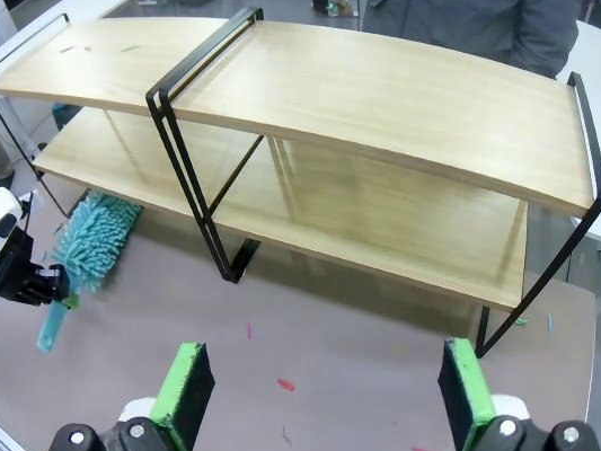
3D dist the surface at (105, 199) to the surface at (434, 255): 55.1 centimeters
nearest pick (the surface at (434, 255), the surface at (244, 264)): the surface at (434, 255)
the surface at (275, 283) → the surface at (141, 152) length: 30.2 centimeters
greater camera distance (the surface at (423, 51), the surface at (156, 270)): the surface at (156, 270)
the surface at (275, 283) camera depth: 64.2 centimeters
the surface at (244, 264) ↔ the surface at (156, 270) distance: 15.7 centimeters
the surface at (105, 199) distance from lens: 66.8 centimeters
